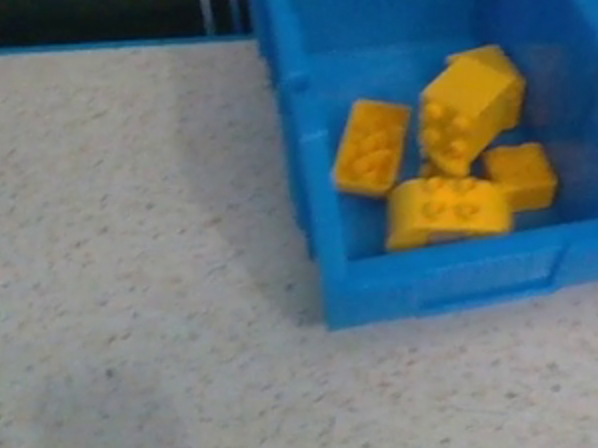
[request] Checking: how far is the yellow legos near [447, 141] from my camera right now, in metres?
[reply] Its depth is about 0.398 m.
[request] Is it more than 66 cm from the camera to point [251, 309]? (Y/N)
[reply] N
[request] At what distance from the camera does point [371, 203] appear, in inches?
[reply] It's roughly 16.8 in from the lens.
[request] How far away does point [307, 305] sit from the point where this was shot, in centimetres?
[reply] 39.5 cm, roughly.
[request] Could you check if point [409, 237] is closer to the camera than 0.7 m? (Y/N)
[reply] Y
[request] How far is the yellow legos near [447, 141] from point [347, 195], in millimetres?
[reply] About 65 mm apart.
